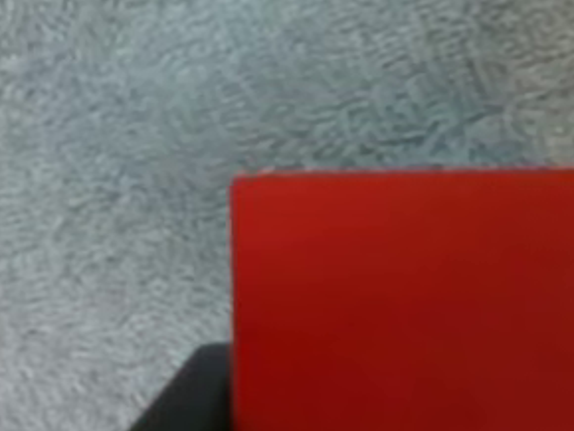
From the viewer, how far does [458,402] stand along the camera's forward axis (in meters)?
0.11

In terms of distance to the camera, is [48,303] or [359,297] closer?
[359,297]

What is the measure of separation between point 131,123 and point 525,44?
0.228ft

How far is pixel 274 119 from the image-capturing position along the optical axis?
20.9 cm

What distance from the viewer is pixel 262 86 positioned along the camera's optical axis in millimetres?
209

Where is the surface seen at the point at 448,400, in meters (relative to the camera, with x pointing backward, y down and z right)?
(-0.108, 0.017, 0.014)

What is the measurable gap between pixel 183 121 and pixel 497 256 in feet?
0.37

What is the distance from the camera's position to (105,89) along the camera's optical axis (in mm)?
213

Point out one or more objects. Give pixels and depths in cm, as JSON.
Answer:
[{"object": "red cube", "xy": [464, 372], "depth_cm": 10.8}]

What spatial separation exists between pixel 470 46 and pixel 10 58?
79 mm

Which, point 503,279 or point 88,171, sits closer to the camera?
point 503,279

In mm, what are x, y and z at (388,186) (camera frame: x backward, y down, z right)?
(-109, -3, 9)

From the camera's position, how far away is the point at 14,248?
216 mm

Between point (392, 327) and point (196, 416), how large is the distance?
19 millimetres

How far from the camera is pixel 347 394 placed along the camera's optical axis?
0.358 ft

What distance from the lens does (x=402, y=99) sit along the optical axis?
0.675 feet

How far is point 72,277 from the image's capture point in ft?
0.71

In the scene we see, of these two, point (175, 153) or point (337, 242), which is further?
point (175, 153)
